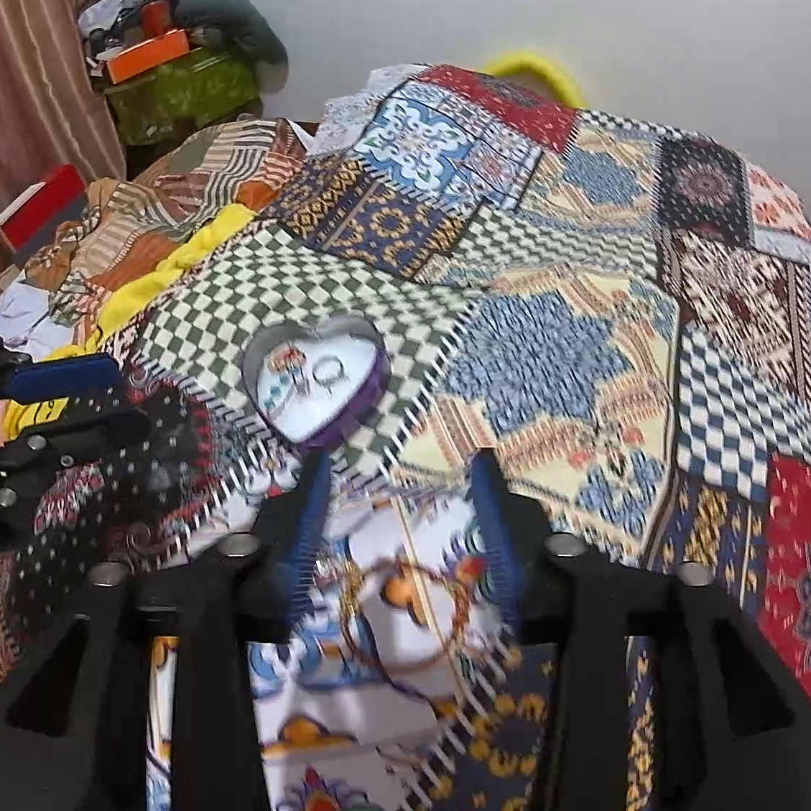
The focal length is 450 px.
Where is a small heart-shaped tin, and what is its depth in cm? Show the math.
Position in the image: (311, 381)
Edges: (247, 392), (388, 375)
Size in pixels = √((388 − 247)² + (392 − 375)²) = 142 px
Actual size ≈ 9.9 cm
Depth = focal length × actual size ÷ size in pixels = 450 × 9.9 ÷ 142 = 31.4 cm
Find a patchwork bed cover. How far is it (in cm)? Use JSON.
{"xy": [595, 297], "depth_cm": 34.0}
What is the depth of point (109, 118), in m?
1.299
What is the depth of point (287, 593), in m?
0.069
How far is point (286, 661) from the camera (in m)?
0.165
